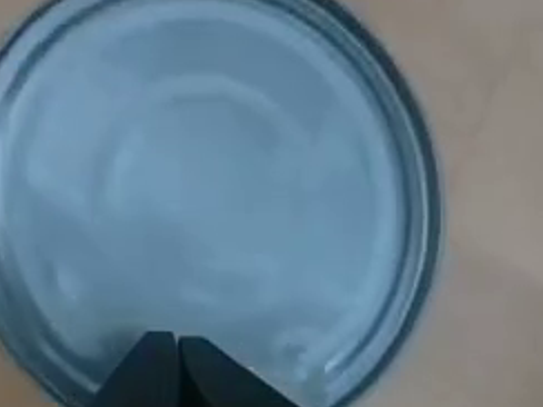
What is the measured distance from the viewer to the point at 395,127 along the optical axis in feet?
0.449

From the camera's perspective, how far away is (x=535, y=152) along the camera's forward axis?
0.193 m

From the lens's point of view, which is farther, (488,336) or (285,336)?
(488,336)

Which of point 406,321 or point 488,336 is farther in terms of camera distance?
point 488,336

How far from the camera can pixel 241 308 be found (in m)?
0.125

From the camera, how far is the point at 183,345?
9.9 cm

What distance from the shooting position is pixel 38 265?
4.43 inches

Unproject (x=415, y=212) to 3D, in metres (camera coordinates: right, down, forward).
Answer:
(0.025, 0.002, 0.138)

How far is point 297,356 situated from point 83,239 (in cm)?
4.3

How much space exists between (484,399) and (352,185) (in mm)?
74

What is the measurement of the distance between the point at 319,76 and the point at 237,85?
0.015 metres

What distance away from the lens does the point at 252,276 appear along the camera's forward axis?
0.412 ft

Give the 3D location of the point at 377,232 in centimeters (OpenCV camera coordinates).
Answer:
(1.8, 0.5, 13.5)

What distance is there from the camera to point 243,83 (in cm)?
12.6

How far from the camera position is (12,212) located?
11.1 cm

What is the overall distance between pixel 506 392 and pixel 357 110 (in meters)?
0.085

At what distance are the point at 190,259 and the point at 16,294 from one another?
0.098 ft

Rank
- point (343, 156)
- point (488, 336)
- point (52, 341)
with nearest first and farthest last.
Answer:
1. point (52, 341)
2. point (343, 156)
3. point (488, 336)

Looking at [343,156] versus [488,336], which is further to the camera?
[488,336]

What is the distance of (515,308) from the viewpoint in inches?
7.25

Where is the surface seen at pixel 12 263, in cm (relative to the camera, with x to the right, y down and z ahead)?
(-4.2, 1.0, 11.1)

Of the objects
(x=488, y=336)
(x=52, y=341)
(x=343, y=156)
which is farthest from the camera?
(x=488, y=336)

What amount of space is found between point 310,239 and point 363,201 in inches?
0.47
